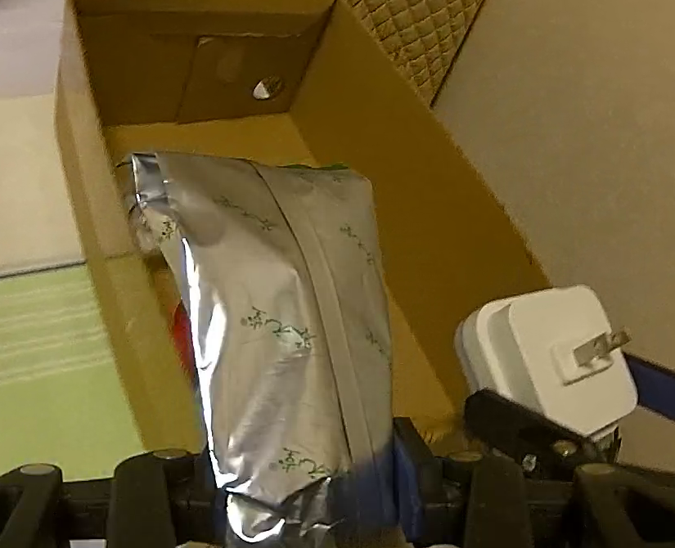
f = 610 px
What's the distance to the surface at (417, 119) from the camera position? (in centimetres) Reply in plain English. The camera is separated from the surface at (417, 119) by 40.3 centimetres.
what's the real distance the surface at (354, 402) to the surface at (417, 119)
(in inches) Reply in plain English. The 3D distance between the surface at (354, 402) and the surface at (417, 119) comes to 12.2 inches.
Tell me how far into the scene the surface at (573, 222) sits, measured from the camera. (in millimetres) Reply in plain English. Measured from the camera, the surface at (573, 222) is 845 millimetres away.
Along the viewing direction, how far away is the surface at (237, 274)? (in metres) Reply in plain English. The surface at (237, 274) lies at roughly 0.125 metres from the camera.
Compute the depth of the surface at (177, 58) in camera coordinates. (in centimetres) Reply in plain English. The distance between the lens and the surface at (177, 58) is 42.9 centimetres.
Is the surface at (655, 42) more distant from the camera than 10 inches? Yes
